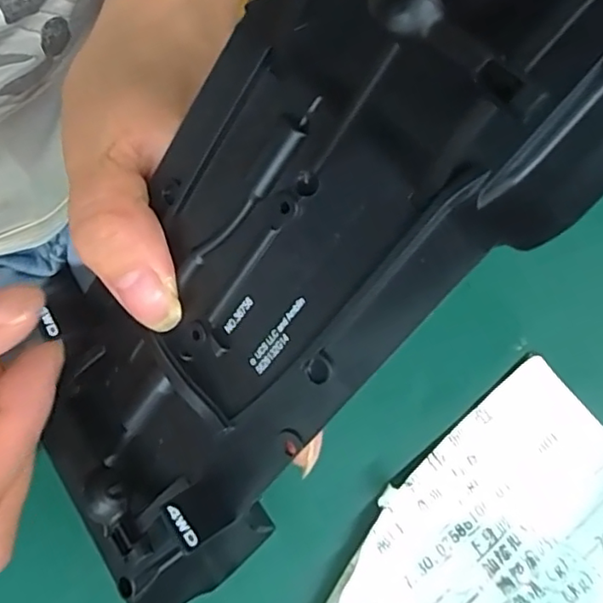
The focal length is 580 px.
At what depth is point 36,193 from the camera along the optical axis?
0.955 feet

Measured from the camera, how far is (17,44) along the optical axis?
21.9 cm

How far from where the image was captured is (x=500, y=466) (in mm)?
175

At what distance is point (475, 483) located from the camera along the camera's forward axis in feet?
0.575

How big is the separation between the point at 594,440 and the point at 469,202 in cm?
10.7

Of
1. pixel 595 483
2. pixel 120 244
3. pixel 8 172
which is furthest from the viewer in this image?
pixel 8 172

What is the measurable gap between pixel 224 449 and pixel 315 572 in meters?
0.062

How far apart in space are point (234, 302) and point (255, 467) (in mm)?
35

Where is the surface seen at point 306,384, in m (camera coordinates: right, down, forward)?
(0.001, 0.014, 0.119)

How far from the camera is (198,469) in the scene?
0.141m

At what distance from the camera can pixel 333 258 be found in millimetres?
113

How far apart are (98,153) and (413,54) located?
0.271 ft

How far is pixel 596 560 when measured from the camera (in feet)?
0.553

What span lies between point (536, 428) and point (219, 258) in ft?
0.350

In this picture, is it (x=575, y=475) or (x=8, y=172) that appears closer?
(x=575, y=475)

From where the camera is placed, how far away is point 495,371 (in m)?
0.177

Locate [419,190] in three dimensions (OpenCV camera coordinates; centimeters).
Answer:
(2.1, -2.0, 9.9)

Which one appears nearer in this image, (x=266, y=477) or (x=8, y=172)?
(x=266, y=477)

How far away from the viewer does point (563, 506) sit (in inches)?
6.84

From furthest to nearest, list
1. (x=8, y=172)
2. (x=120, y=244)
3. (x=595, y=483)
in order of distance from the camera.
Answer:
(x=8, y=172) > (x=595, y=483) > (x=120, y=244)

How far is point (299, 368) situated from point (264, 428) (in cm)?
1.7

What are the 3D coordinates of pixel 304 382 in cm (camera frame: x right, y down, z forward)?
(0.1, 1.4, 12.0)
